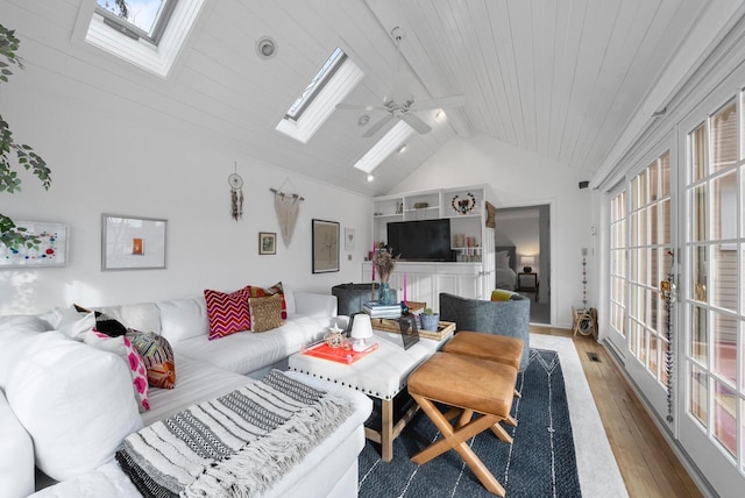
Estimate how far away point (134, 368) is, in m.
1.36
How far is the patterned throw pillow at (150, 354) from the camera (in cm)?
165.3
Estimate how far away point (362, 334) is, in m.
2.02
